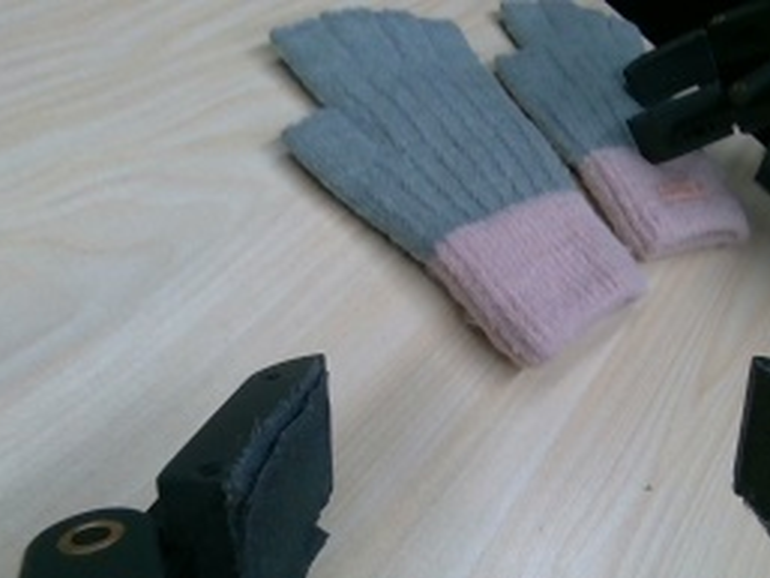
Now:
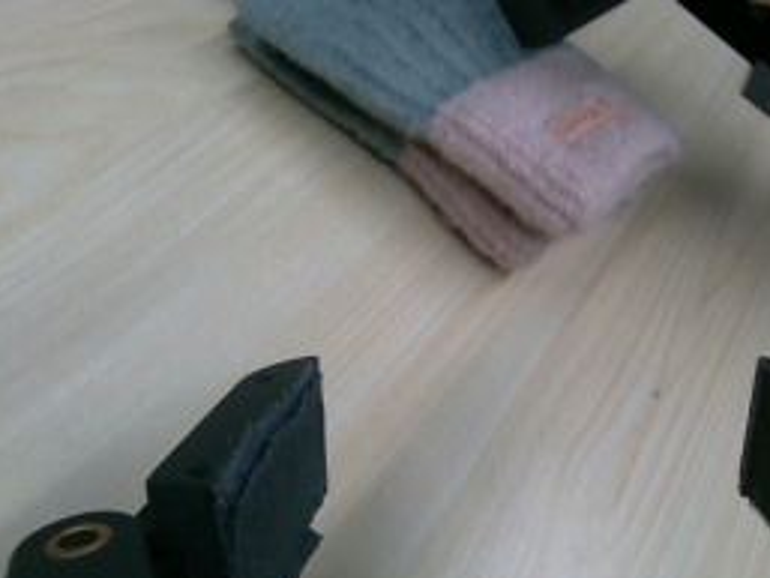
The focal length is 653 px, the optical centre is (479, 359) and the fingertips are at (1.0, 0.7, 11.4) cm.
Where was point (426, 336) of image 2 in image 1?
[440, 436]
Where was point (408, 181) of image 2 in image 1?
[436, 282]
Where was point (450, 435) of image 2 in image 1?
[458, 530]
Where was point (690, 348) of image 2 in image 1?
[683, 443]
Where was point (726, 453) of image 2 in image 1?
[710, 545]
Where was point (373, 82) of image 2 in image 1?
[389, 212]
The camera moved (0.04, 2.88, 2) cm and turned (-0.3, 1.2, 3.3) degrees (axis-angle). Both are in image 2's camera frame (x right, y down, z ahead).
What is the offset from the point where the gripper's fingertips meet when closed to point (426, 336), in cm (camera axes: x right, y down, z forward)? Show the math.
Match in image 1: (440, 436)
Lens distortion: small
Without the rotation = (440, 436) rotated by (0.3, -1.2, -3.3) degrees = (431, 435)
Disparity in y = 435 − 336 = 99 px
Pixels from centre = 435 − 359 = 76 px
Depth = (focal length × move down − pixels from centre × move ahead) ÷ disparity = (653 × 2.88 − 76 × 2) ÷ 99 = (1880.64 − 152) ÷ 99 = 1728.64 ÷ 99 = 17.5 cm
Right of the camera = (x − centre x) × depth ÷ focal length = (426 − 479) × 17.5 ÷ 653 = -1.4 cm
Down from the camera = (y − centre y) × depth ÷ focal length = (336 − 359) × 17.5 ÷ 653 = -0.6 cm
From the fingertips = (right, down, depth) − fingertips = (-1.4, -0.6, 17.5) − (1.0, 0.7, 11.4) = (-2.4, -1.3, 6.1) cm
Between the fingers? no
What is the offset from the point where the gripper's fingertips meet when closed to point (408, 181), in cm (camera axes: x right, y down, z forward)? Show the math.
Match in image 1: (436, 282)
Lens distortion: small
Without the rotation = (436, 282) rotated by (0.3, -1.2, -3.3) degrees = (418, 281)
Disparity in y = 281 − 181 = 100 px
Pixels from centre = 281 − 359 = -78 px
Depth = (focal length × move down − pixels from centre × move ahead) ÷ disparity = (653 × 2.88 − (-78) × 2) ÷ 100 = (1880.64 − (-156)) ÷ 100 = 2036.64 ÷ 100 = 20.4 cm
Right of the camera = (x − centre x) × depth ÷ focal length = (408 − 479) × 20.4 ÷ 653 = -2.2 cm
Down from the camera = (y − centre y) × depth ÷ focal length = (181 − 359) × 20.4 ÷ 653 = -5.6 cm
From the fingertips = (right, down, depth) − fingertips = (-2.2, -5.6, 20.4) − (1.0, 0.7, 11.4) = (-3.2, -6.3, 9.0) cm
Between the fingers? no
